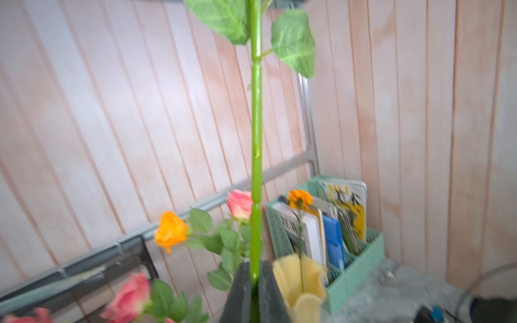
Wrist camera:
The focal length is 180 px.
Would a ruler show the orange rose at [171, 232] as wider than 0.04 m?
Answer: yes
Find the depth of the orange rose at [171, 232].
Answer: 0.340 m
